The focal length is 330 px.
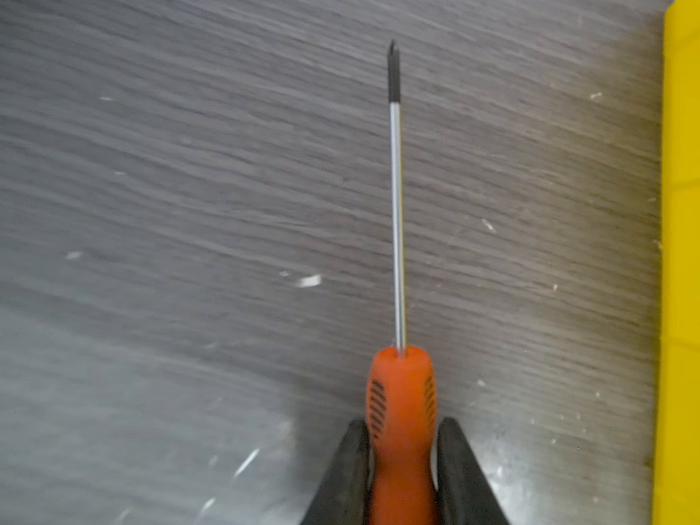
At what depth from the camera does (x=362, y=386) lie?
107 mm

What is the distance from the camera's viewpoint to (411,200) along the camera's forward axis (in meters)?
0.106

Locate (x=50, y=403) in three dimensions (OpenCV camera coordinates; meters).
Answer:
(-0.090, 0.040, 0.113)

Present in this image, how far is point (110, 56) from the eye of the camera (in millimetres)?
111

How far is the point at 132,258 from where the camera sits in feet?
0.365

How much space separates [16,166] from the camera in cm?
11.3

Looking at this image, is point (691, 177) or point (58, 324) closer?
point (691, 177)

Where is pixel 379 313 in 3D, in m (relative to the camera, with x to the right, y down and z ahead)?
(0.010, 0.016, 0.107)

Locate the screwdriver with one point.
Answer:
[401,373]

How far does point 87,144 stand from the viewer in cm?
11.2

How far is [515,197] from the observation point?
0.103m

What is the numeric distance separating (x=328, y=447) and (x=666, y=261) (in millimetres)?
127

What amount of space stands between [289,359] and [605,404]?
0.108 meters

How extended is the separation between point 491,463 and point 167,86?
154 millimetres

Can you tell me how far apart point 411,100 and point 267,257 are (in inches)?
2.63

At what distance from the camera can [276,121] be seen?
0.108 m
